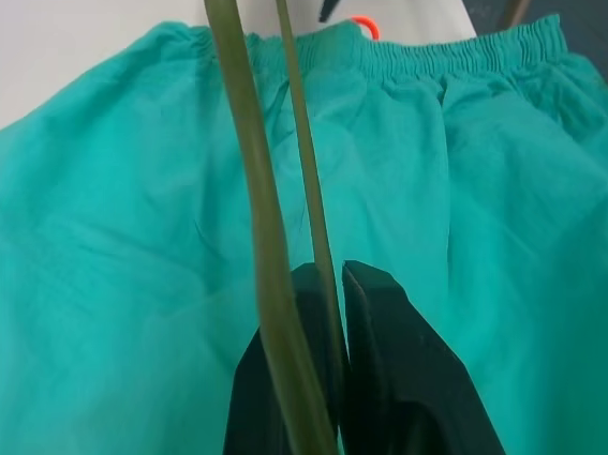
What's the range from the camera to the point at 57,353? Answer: 17.9 cm.
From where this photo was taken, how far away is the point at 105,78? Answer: 23.5 cm.
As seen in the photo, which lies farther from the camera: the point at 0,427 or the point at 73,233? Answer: The point at 73,233.
